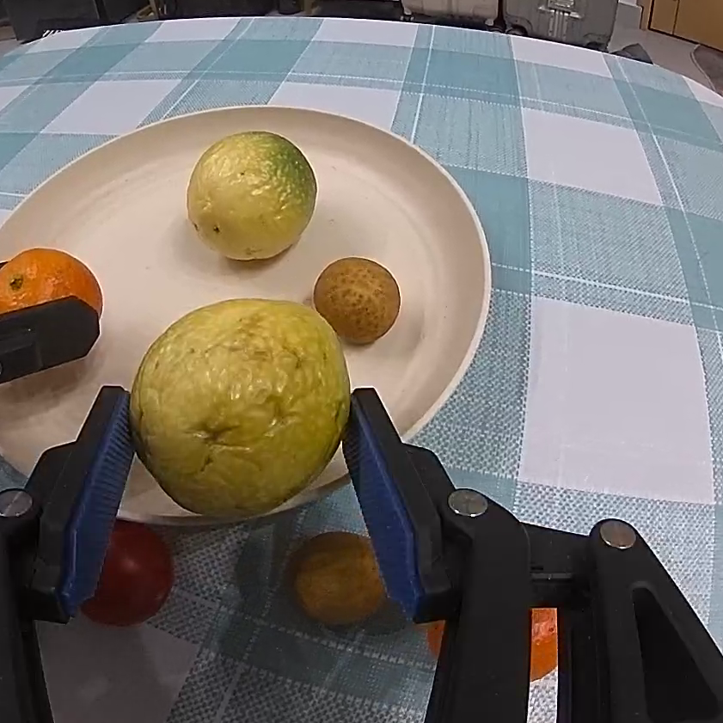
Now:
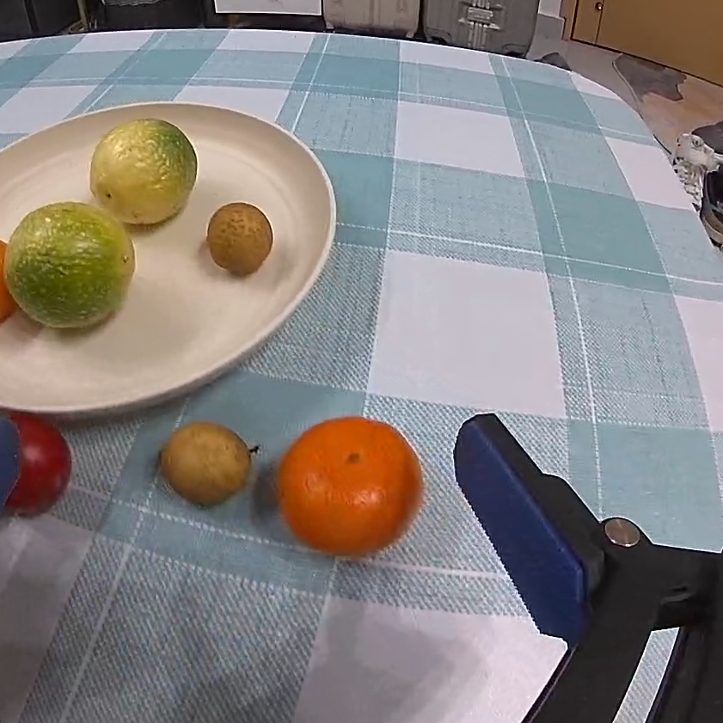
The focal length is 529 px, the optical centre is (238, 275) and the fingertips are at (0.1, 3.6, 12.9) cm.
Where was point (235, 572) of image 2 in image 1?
[364, 696]
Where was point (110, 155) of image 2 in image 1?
[217, 178]
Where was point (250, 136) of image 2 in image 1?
[372, 151]
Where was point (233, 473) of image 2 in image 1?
[376, 595]
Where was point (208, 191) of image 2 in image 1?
[324, 217]
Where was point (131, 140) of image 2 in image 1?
[242, 161]
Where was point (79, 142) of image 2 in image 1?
[166, 150]
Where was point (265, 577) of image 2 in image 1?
[397, 700]
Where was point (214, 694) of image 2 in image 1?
out of view
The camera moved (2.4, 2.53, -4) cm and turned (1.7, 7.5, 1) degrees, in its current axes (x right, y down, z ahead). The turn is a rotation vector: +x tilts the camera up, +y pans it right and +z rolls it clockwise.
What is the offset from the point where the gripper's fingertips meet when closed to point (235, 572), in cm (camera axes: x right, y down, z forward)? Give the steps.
In image 1: (364, 696)
Lens distortion: too large to triangulate
Depth by eye ≈ 15.1 cm
Right of the camera ≈ -0.1 cm
Down from the camera ≈ 9.5 cm
From the fingertips = (right, down, depth) - fingertips = (-0.1, 9.5, 15.1) - (0.1, 3.6, 12.9) = (-0.2, 5.9, 2.2) cm
If I closed now, would that point be between the fingertips? no
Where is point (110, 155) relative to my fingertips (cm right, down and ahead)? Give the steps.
In image 1: (217, 178)
Lens distortion: too large to triangulate
Depth by eye ≈ 23.6 cm
Right of the camera ≈ -6.0 cm
Down from the camera ≈ -5.6 cm
From the fingertips = (right, down, depth) - fingertips = (-6.0, -5.6, 23.6) - (0.1, 3.6, 12.9) = (-6.1, -9.2, 10.7) cm
If I closed now, would that point be between the fingertips? no
